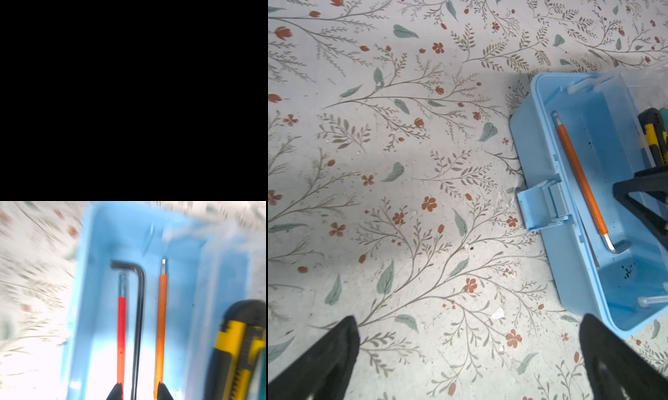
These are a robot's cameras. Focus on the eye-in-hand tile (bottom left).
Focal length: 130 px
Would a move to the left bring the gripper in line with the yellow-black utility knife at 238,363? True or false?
false
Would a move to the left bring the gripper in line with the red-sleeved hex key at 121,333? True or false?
true
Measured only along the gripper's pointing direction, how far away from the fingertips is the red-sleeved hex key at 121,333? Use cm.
about 7.9 cm
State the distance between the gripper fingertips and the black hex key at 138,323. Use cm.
about 9.3 cm
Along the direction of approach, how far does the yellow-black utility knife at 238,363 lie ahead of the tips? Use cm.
about 1.4 cm
